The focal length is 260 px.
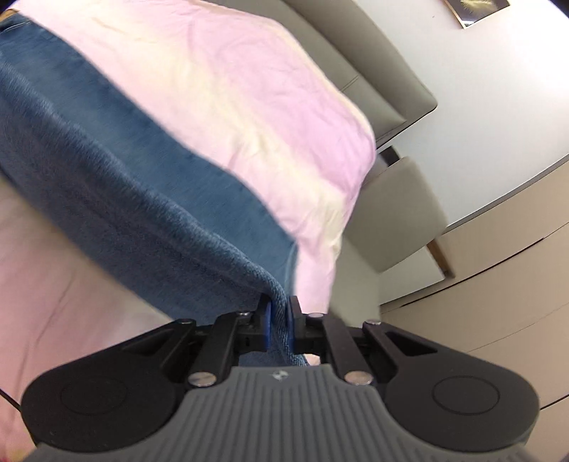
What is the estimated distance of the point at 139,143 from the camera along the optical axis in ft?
1.118

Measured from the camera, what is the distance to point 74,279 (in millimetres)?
213

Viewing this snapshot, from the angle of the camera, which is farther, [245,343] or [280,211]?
[280,211]

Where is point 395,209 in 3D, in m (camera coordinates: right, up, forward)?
(0.467, 0.115, 1.002)

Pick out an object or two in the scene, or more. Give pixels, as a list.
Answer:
- jeans [117,184]

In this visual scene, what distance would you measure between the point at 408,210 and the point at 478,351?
76.9cm

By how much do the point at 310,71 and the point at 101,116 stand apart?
740 millimetres

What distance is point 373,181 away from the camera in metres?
0.968

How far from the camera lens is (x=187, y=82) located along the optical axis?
0.482 m

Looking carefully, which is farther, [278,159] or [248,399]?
[278,159]

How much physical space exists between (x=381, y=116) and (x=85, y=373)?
1.235m

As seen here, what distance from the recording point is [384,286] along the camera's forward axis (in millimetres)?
1455

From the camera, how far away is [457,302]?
3.809ft

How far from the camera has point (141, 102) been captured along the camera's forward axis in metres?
0.373

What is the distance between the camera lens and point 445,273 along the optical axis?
1.304 meters

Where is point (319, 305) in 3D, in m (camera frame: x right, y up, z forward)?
(0.076, -0.130, 0.495)

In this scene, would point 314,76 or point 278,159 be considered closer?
point 278,159

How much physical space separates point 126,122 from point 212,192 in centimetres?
18.6
